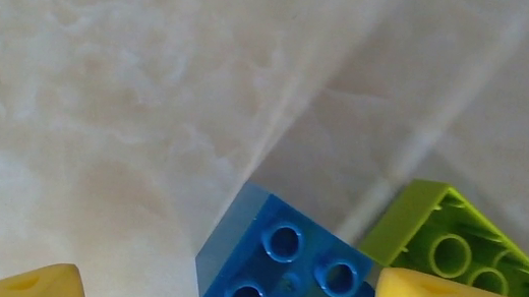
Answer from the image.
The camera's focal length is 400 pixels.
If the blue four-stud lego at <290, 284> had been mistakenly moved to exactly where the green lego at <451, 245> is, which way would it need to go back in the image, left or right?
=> left
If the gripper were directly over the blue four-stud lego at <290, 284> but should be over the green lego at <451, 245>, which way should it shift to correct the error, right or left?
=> right
